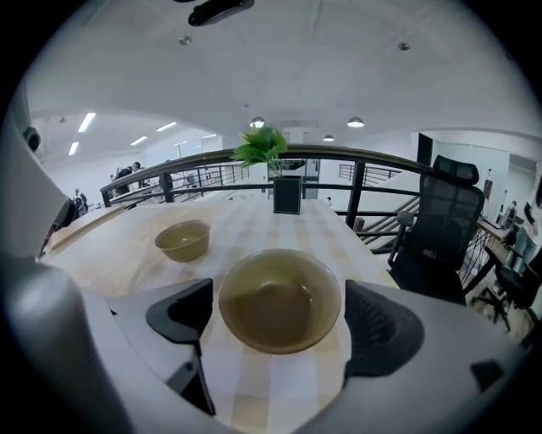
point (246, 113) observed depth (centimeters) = 372.8
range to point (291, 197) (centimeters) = 39.7
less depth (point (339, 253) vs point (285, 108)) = point (339, 253)
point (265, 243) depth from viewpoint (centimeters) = 27.4
